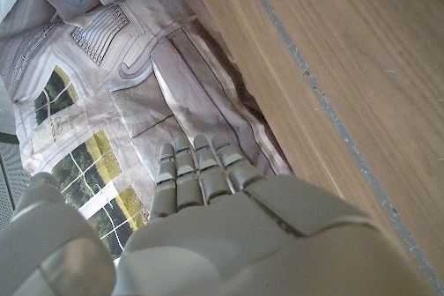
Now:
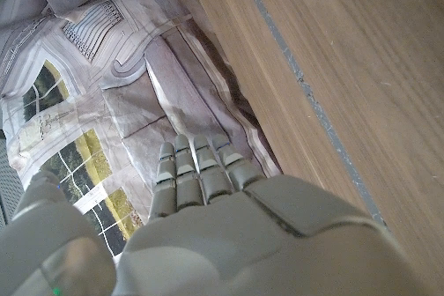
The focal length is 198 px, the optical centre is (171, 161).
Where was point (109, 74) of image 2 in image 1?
[117, 76]
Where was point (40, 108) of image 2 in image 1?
[51, 112]
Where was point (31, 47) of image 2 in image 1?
[41, 53]
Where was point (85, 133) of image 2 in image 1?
[95, 134]
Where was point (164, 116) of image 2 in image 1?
[171, 115]
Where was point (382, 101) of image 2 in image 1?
[387, 89]
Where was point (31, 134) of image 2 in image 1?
[43, 136]
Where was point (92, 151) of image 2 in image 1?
[102, 152]
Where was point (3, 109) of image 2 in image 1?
[16, 114]
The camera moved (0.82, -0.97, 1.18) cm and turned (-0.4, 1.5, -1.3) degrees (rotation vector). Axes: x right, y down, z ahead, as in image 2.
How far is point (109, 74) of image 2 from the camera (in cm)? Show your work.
In image 1: (117, 76)
Lens distortion: small, but non-square pixels can throw off triangulation
Depth by eye ≈ 65.4 cm
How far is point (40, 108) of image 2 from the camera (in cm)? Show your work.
In image 1: (51, 112)
Lens distortion: small, but non-square pixels can throw off triangulation
Depth by eye ≈ 69.2 cm
